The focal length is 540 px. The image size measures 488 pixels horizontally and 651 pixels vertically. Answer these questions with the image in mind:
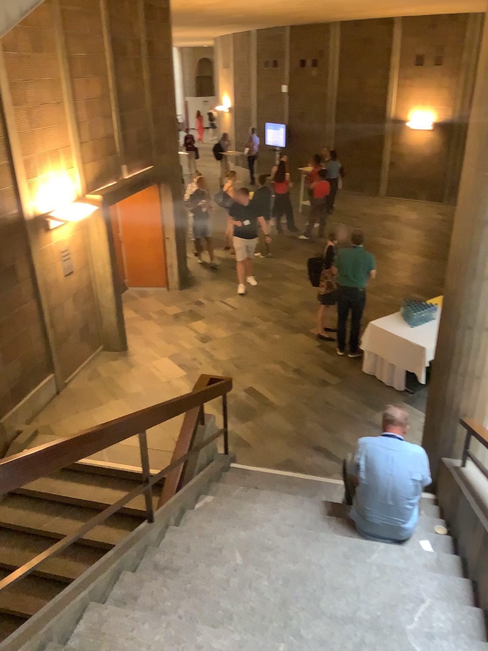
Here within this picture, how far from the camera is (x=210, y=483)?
4.52 meters

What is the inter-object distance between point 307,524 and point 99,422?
6.58 ft

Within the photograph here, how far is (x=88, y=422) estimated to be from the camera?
8.32ft

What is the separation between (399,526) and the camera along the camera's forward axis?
3697mm

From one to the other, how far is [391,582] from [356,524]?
0.69m

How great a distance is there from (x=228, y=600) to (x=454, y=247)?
308 cm

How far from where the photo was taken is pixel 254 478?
475 cm

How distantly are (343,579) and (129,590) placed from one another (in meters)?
1.21

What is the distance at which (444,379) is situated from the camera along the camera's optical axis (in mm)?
4605

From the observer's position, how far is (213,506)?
4027mm

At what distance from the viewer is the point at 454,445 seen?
4445 millimetres

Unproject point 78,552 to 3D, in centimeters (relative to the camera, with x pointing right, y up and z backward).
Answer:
(-85, -121, -281)

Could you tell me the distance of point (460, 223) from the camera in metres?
4.21

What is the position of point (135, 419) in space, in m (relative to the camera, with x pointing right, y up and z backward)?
(-0.58, -0.55, -2.91)

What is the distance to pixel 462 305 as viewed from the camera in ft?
14.1

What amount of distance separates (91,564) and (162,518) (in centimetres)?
87

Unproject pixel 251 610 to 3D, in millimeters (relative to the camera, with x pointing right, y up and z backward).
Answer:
(44, -1477, -2730)
